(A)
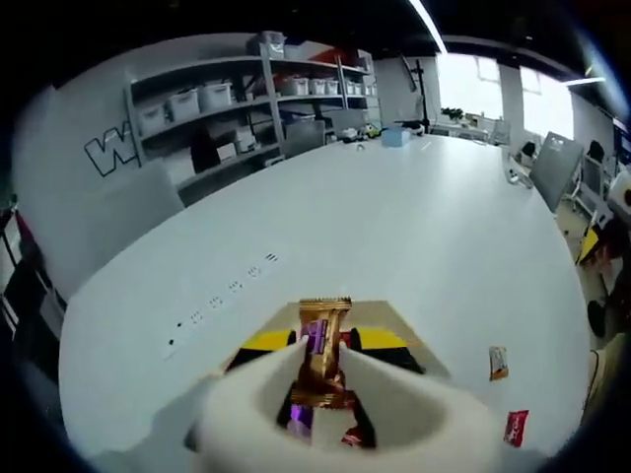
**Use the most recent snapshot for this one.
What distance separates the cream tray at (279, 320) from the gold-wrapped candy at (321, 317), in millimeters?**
approx 94 millimetres

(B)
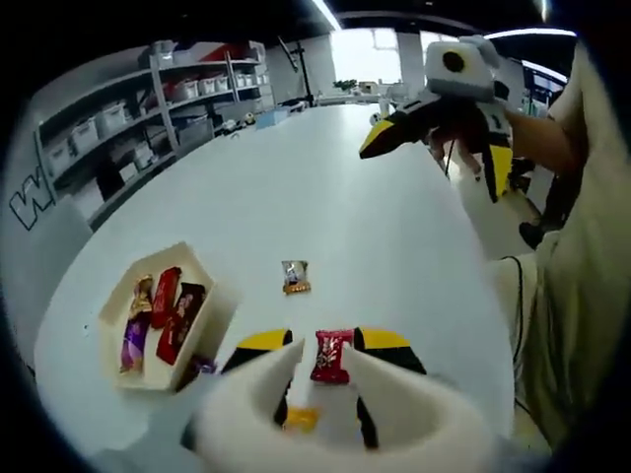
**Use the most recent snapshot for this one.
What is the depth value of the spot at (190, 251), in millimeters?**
That's 225 millimetres.

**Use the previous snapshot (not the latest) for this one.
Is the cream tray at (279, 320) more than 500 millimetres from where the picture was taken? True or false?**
false

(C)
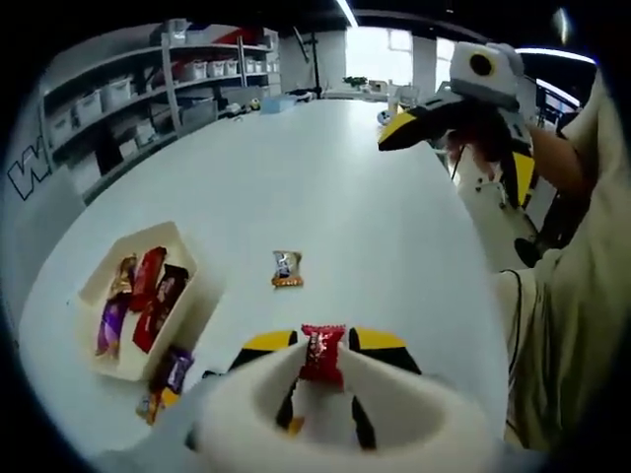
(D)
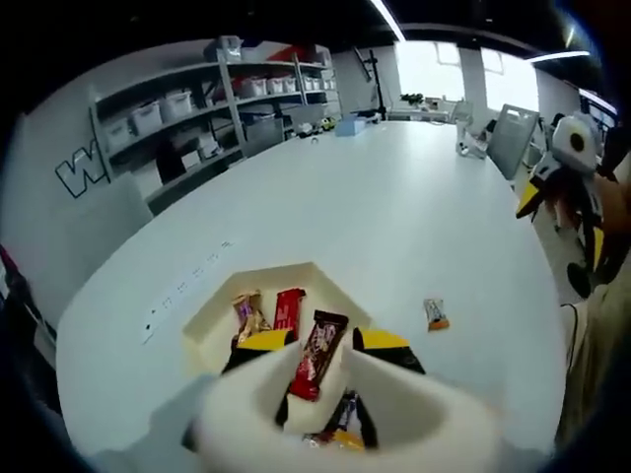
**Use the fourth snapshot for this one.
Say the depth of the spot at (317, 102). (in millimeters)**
It's roughly 3510 millimetres from the lens.

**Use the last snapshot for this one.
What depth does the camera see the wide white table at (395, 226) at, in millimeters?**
Looks like 338 millimetres.

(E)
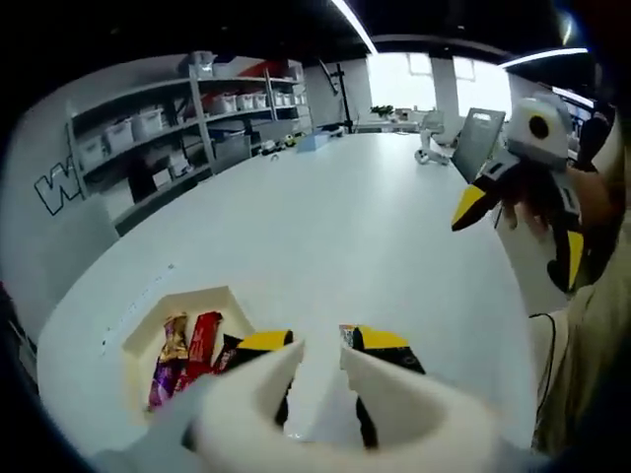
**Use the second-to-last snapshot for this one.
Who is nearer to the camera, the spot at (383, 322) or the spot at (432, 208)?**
It's the spot at (383, 322).

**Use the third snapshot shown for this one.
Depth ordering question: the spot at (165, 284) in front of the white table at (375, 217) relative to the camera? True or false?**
true

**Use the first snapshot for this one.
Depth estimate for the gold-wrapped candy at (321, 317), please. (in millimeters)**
Looks like 143 millimetres.

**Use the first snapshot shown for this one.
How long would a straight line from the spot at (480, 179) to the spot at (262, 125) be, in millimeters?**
About 2577 millimetres, straight-line.

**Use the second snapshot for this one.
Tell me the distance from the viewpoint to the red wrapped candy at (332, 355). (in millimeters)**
It's roughly 139 millimetres from the lens.

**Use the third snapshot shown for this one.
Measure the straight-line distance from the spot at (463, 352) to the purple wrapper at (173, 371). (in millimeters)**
Straight line: 233 millimetres.

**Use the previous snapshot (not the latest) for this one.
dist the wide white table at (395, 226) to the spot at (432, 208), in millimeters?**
I'd say 104 millimetres.

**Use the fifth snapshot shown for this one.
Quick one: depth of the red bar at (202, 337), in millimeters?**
It's about 186 millimetres away.

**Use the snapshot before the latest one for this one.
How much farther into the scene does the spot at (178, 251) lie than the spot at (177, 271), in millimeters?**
Estimated 60 millimetres.

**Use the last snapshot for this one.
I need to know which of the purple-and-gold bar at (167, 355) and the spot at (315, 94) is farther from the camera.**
The spot at (315, 94) is further away.

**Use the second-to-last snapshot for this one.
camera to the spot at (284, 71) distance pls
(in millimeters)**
About 2586 millimetres.

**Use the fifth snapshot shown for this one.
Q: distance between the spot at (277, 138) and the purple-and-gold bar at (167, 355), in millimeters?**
roughly 2785 millimetres

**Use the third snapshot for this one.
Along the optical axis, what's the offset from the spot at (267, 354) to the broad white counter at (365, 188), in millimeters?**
About 228 millimetres further away.

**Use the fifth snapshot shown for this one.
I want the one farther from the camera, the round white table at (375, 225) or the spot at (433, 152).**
Probably the spot at (433, 152).

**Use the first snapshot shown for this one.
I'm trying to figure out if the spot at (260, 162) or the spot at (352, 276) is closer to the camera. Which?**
Pretty sure it's the spot at (352, 276).

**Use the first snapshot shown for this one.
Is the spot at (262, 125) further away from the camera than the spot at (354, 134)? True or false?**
true

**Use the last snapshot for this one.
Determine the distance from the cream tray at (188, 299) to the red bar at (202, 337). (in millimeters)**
approx 72 millimetres

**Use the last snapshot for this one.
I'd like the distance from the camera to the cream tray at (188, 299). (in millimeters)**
I'd estimate 232 millimetres.

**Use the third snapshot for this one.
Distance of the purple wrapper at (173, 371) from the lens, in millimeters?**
That's 108 millimetres.

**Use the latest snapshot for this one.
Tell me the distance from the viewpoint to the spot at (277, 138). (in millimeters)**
The spot at (277, 138) sits about 2502 millimetres away.

